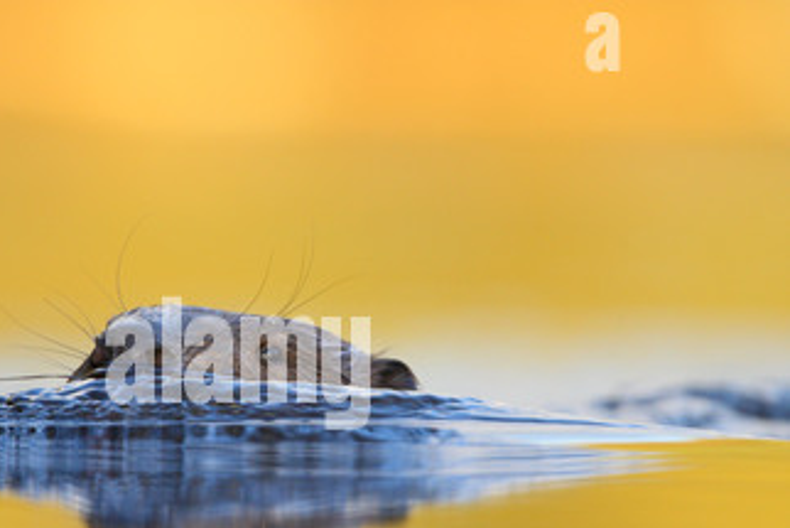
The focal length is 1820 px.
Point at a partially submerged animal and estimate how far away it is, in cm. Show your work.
Location: (241, 347)
Opposite edges: (99, 335), (408, 367)
Apparent span = sqrt((408 - 99)**2 + (367 - 335)**2) = 311 px
Real span ~ 14.0 cm
Depth = focal length * real span / apparent span = 1820 * 14.0 / 311 = 81.9 cm
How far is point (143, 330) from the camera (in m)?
0.79
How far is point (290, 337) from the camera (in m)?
0.83
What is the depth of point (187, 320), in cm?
81.5
